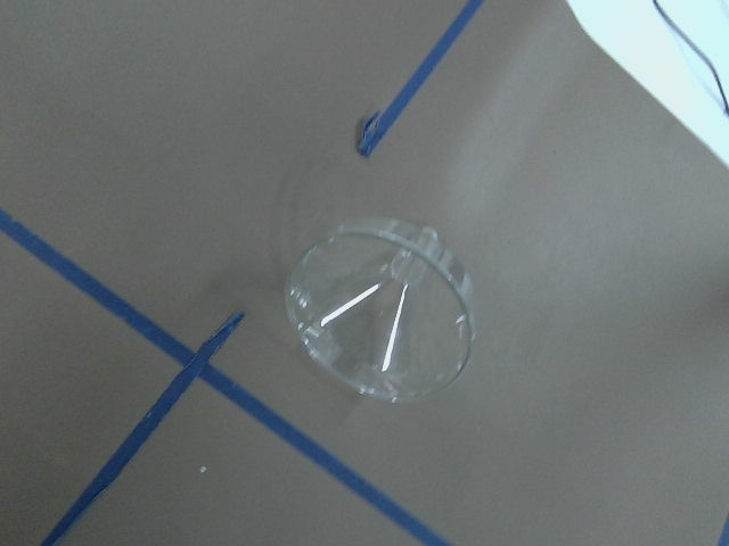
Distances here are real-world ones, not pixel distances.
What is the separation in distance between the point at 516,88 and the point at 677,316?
226mm

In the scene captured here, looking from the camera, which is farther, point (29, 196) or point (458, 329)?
point (458, 329)

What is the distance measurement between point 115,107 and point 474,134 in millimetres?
249

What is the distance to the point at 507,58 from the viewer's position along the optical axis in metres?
0.424

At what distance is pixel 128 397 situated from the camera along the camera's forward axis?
302mm

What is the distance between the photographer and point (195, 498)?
30.3cm

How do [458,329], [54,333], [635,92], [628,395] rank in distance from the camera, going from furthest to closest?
[635,92]
[628,395]
[458,329]
[54,333]

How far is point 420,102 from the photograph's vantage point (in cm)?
39.4

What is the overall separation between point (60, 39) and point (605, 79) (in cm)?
41.2

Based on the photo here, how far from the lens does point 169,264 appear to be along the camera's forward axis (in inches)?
12.68

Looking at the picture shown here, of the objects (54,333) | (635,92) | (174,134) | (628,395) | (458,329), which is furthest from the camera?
(635,92)

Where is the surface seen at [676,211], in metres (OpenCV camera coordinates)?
(0.263, -0.055, 0.448)

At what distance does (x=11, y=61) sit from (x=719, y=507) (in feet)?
1.920

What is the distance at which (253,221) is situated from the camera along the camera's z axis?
342 mm

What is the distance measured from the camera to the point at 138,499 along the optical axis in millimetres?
295

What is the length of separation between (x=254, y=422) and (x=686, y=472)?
1.085 feet

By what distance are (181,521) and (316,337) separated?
13.0 cm

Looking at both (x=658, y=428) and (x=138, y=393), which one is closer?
(x=138, y=393)

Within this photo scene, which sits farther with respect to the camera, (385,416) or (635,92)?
(635,92)

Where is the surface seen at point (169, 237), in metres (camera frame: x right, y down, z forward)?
(-0.120, -0.024, 0.325)

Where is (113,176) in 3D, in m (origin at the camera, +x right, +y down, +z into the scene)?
(-0.153, -0.060, 0.322)

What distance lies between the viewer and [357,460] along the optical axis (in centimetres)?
33.4

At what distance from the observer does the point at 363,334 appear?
13.77 inches
